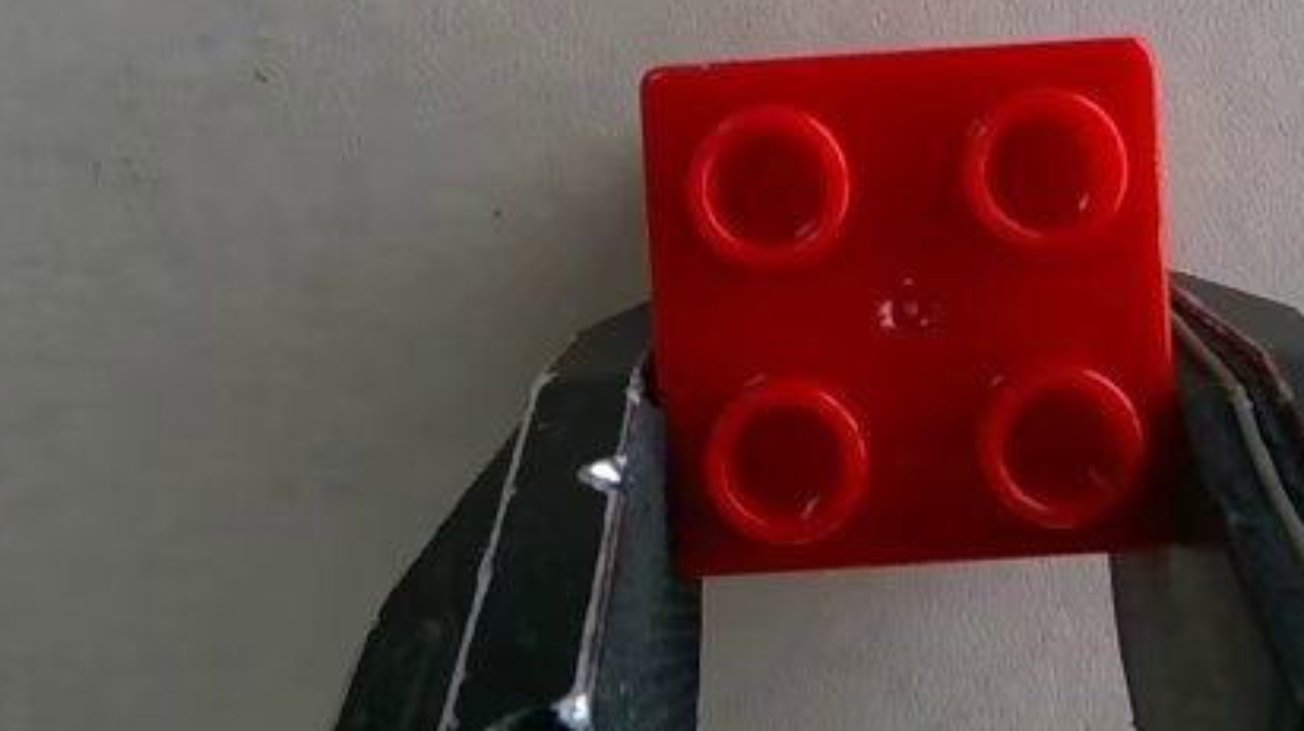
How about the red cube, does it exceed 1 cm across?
yes
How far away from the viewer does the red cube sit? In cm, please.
7.8
